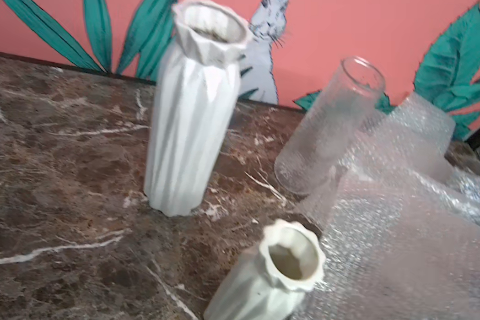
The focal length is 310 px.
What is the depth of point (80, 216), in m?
0.379
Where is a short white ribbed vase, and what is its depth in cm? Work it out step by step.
Location: (274, 273)
Edge pixels: (235, 264), (289, 313)
Size in pixels = sqrt((289 - 235)**2 + (313 - 264)**2) = 73 px
Real size ~ 5.4 cm
Distance from the camera = focal length * real size / size in pixels = 310 * 5.4 / 73 = 22.9 cm
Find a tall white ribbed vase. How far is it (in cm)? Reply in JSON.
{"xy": [198, 75], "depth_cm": 26.4}
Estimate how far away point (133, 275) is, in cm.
35.9
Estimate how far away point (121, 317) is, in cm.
33.0
